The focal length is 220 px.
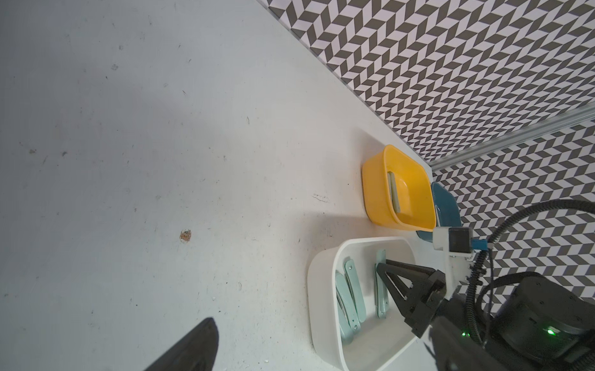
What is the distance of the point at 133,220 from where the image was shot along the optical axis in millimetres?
209

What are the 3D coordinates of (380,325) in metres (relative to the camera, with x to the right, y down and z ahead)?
(0.156, 0.246, 0.382)

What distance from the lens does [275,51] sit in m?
0.405

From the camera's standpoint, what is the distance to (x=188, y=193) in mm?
246

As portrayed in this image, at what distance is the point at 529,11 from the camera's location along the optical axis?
395mm

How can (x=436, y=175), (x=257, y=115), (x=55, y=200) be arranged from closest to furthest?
(x=55, y=200), (x=257, y=115), (x=436, y=175)

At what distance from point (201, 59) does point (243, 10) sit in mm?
141

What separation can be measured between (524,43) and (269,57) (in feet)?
1.756

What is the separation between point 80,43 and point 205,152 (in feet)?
0.444

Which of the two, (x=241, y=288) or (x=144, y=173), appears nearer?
(x=144, y=173)

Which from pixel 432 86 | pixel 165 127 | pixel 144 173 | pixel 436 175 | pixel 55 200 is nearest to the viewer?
pixel 55 200

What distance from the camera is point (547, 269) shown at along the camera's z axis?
1.852 ft

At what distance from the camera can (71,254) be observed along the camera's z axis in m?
0.178

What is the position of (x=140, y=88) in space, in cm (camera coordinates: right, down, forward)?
(-16.5, -9.5, 24.6)

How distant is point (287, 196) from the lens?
336mm

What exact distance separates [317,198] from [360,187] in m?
0.146

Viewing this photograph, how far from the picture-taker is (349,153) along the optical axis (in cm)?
47.5

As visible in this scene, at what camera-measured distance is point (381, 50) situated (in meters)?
0.488

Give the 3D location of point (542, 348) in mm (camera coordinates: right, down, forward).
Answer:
(250, 156, 193)

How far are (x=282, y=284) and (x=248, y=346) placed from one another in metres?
0.076

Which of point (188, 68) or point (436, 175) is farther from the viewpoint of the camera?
point (436, 175)

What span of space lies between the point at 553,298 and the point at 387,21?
48.3 centimetres

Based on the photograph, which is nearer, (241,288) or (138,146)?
(138,146)
